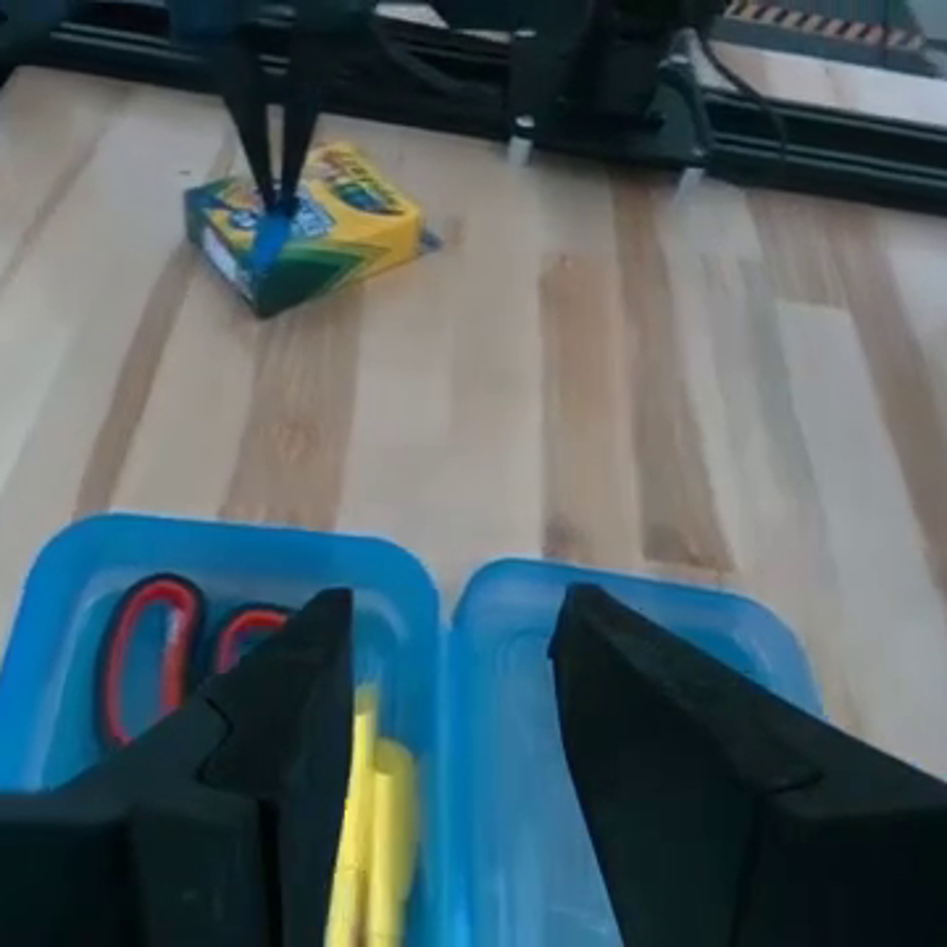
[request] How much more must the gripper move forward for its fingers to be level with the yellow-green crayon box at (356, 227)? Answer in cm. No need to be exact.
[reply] 34
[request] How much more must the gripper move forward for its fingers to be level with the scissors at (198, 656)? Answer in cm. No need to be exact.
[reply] 17
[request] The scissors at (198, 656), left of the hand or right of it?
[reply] left
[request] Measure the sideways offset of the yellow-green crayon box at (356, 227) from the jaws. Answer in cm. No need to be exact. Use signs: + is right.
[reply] -2
